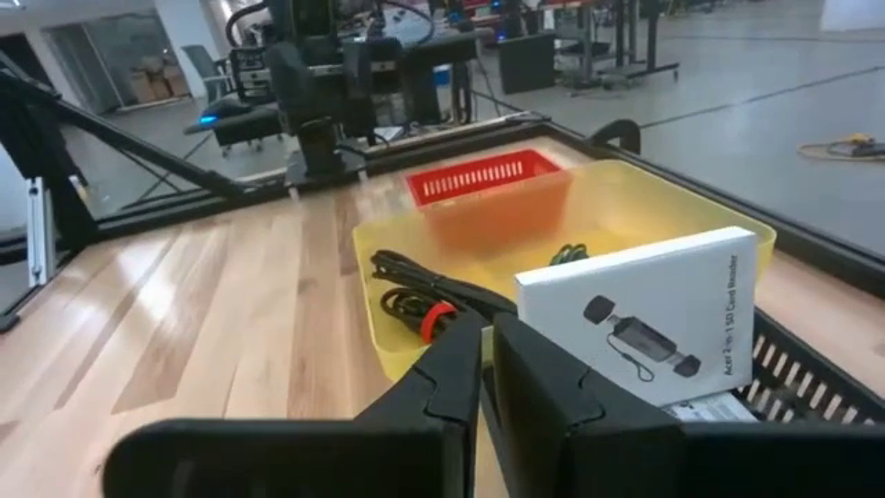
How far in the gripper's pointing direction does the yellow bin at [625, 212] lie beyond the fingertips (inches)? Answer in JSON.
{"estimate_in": 12.2}
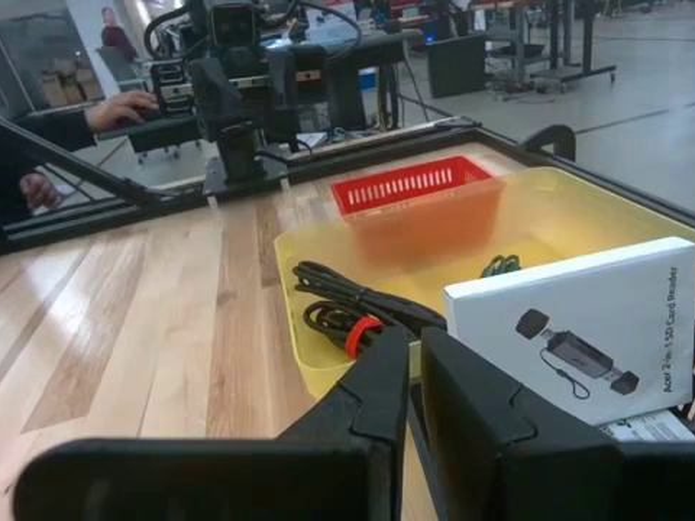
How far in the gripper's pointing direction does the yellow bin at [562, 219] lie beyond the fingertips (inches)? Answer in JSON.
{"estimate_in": 12.1}
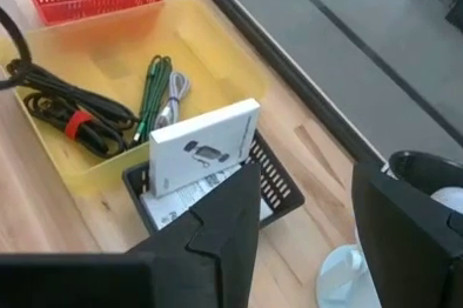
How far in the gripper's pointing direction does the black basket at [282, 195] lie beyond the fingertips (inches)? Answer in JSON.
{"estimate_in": 10.6}
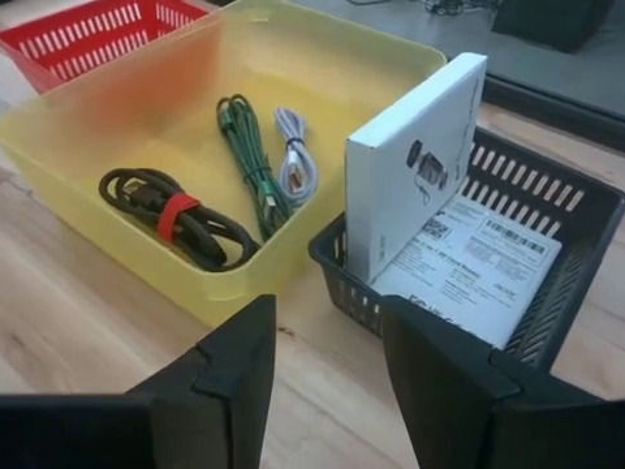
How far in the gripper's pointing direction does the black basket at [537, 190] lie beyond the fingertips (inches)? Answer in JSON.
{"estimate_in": 6.4}
